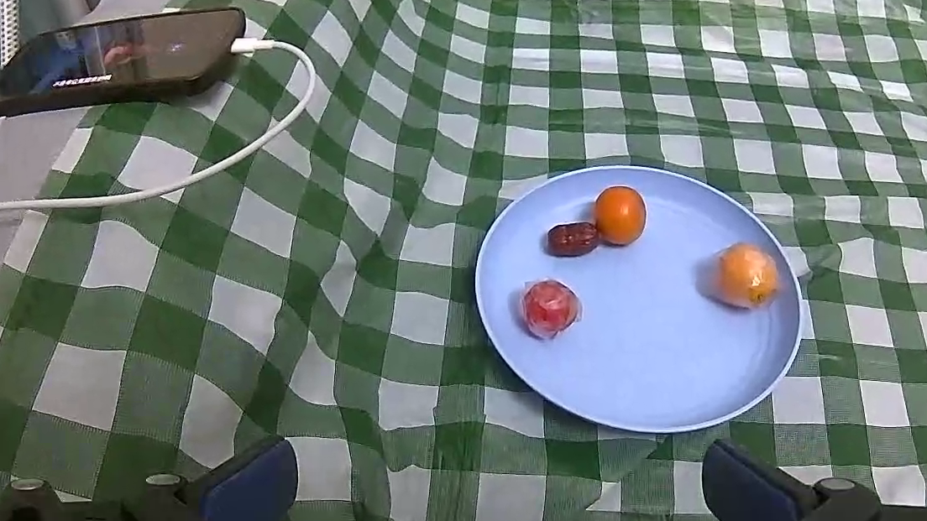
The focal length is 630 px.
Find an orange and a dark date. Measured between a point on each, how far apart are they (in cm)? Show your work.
Orange: at (617, 214), depth ~ 38.5 cm
Dark date: at (566, 241), depth ~ 38.8 cm
Offset across the image ~ 3.6 cm
Depth offset = 38.8 - 38.5 = 0.3 cm
Distance = sqrt(offset across the image**2 + depth offset**2) = sqrt(3.6**2 + 0.3**2) = 3.6 cm
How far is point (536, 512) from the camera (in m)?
0.288
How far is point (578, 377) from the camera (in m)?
0.343
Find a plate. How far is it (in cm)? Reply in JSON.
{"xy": [655, 354], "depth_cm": 35.3}
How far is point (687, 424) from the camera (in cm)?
31.9
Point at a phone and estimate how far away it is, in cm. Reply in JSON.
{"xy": [170, 54], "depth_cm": 27.6}
